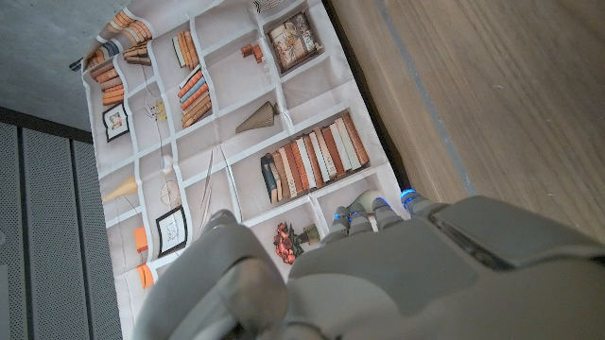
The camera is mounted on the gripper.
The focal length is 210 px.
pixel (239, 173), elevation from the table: 38.3cm.
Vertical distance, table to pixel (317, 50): 8.0cm.
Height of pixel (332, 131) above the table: 11.7cm.
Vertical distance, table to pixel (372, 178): 7.1cm.
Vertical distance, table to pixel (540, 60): 0.0cm.
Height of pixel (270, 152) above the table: 28.3cm.
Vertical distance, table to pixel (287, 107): 20.4cm.
